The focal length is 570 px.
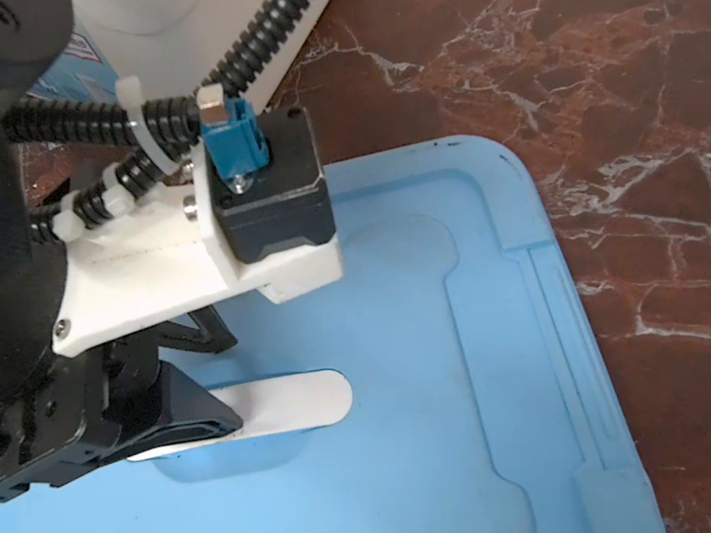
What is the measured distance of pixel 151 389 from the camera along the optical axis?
19.3cm

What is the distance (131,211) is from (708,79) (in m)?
0.31

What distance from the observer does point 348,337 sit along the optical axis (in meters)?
0.29

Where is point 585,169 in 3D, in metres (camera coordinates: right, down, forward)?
(0.117, -0.047, 0.314)

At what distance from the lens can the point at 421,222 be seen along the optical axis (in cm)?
30.6

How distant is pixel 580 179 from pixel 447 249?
0.08m

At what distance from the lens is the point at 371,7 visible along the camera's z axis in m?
0.39

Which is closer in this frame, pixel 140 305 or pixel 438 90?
pixel 140 305

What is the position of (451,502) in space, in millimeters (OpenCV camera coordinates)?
(38, 92, 244)

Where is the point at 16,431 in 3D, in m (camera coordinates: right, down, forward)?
(-0.109, 0.049, 0.170)

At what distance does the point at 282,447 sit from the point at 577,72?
0.25m

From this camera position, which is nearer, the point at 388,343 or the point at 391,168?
the point at 388,343

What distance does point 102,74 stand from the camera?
0.29m

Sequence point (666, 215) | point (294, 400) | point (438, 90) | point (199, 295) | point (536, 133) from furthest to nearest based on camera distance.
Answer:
point (438, 90)
point (536, 133)
point (666, 215)
point (294, 400)
point (199, 295)

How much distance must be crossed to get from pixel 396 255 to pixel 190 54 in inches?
5.46

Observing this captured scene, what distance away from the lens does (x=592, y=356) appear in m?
0.27

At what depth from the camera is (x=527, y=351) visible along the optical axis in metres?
0.27

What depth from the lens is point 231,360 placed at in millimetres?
287

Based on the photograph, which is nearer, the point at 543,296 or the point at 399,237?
the point at 543,296

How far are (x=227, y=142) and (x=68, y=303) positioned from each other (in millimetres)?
71

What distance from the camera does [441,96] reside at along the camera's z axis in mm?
347

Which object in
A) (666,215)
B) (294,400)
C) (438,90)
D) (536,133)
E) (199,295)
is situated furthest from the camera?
(438,90)

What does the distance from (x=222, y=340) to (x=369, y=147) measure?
0.455ft
